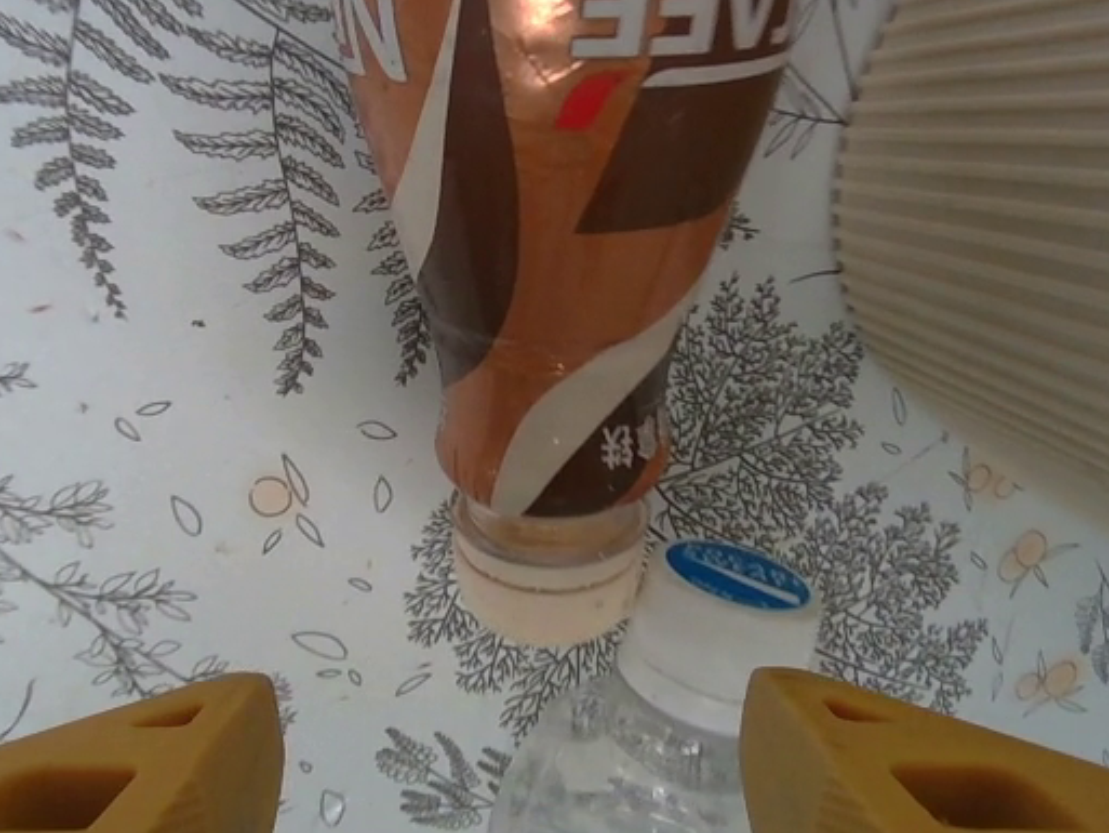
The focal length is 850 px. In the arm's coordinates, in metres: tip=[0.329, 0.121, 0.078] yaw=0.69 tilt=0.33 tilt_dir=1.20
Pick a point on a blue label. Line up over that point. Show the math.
Blue label: at (742, 576)
Going straight down, the gripper lands at: (403, 488)
Gap right in the picture ≈ 0.051 m
Gap up in the picture ≈ -0.009 m
Picture right, in the arm's axes = (cos(yaw), sin(yaw)) = (cos(0.69), sin(0.69)) = (0.771, 0.637)
Picture up, in the arm's axes = (-sin(yaw), cos(yaw)) = (-0.637, 0.771)
Move = gap right * picture right + gap up * picture up = 0.051 * (0.771, 0.637) + (-0.009) * (-0.637, 0.771) = (0.045, 0.026) m
Goal = tip + move = (0.329, 0.121) + (0.045, 0.026) = (0.374, 0.147) m
Distance to move = sqrt(0.045^2 + 0.026^2) = 0.052 m
Lined up already (within 0.02 m)? 0.052 >= 0.02, so no
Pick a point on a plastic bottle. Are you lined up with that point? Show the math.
Plastic bottle: at (582, 799)
Going straight down, the gripper lands at: (403, 488)
Gap right in the picture ≈ 0.035 m
Gap up in the picture ≈ -0.076 m
Picture right, in the arm's axes = (cos(yaw), sin(yaw)) = (cos(0.69), sin(0.69)) = (0.771, 0.637)
Picture up, in the arm's axes = (-sin(yaw), cos(yaw)) = (-0.637, 0.771)
Move = gap right * picture right + gap up * picture up = 0.035 * (0.771, 0.637) + (-0.076) * (-0.637, 0.771) = (0.075, -0.036) m
Goal = tip + move = (0.329, 0.121) + (0.075, -0.036) = (0.404, 0.085) m
Distance to move = sqrt(0.075^2 + (-0.036)^2) = 0.083 m
Lined up (within 0.02 m)? 0.083 >= 0.02, so no
